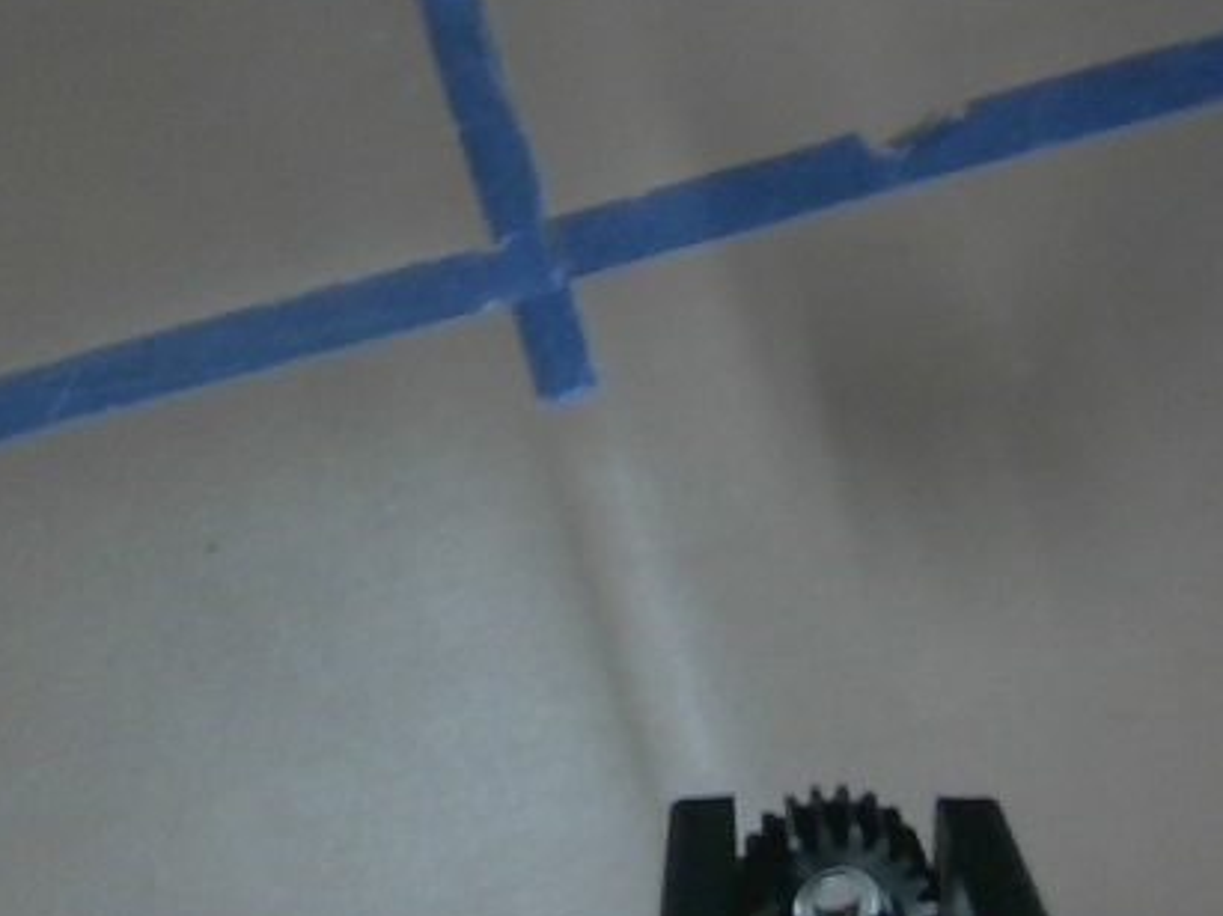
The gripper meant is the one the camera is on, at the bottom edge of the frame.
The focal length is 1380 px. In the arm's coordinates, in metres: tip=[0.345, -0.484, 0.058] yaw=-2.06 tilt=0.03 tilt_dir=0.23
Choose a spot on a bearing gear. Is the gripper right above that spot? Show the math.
Bearing gear: pixel (834, 875)
Going straight down, the gripper lands at: (833, 884)
Offset right in the image ≈ 0.000 m
Offset up in the image ≈ 0.004 m
Image right, in the arm's axes = (cos(yaw), sin(yaw)) = (cos(-2.06), sin(-2.06)) = (-0.470, -0.883)
Image up, in the arm's axes = (-sin(yaw), cos(yaw)) = (0.883, -0.470)
Move = offset right · image right + offset up · image up = 0.000 · (-0.470, -0.883) + 0.004 · (0.883, -0.470) = (0.004, -0.002) m
Goal = tip + move = (0.345, -0.484) + (0.004, -0.002) = (0.349, -0.486) m
Distance to move = √(0.004² + (-0.002)²) = 0.004 m
Lined up (within 0.02 m)? 0.004 < 0.02, so yes
